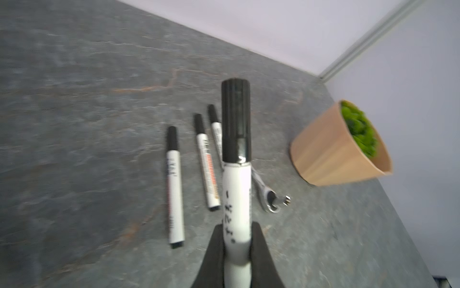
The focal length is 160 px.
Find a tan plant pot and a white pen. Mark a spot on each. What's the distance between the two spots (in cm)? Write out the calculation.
Tan plant pot: at (329, 160), depth ≈ 26.8 cm
White pen: at (213, 199), depth ≈ 20.9 cm
Offset in the image plane ≈ 19.0 cm
Depth offset = 26.8 − 20.9 = 5.9 cm
Total distance = √(offset in the image plane² + depth offset²) = √(19.0² + 5.9²) = 19.9 cm
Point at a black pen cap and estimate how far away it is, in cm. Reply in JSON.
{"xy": [235, 87], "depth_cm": 6.4}
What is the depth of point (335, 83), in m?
0.69
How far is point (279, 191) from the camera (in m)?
0.29
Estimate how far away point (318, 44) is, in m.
0.56
